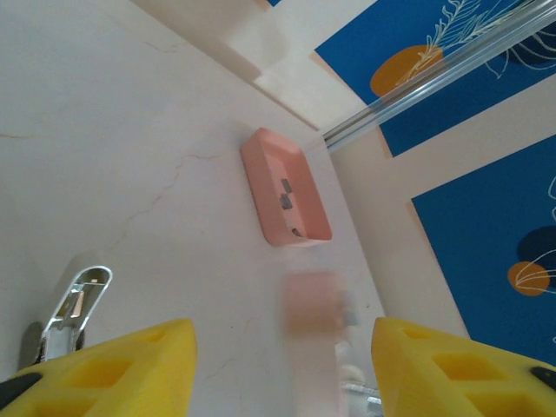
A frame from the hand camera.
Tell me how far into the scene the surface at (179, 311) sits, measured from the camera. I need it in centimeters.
31 cm.
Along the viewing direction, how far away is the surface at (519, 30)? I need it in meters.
0.69 m.
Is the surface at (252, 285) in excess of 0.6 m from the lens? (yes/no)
No.
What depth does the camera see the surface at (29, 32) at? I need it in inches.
13 in.
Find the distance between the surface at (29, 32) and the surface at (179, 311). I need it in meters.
0.30 m.
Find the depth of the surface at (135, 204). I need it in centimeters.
33 cm.
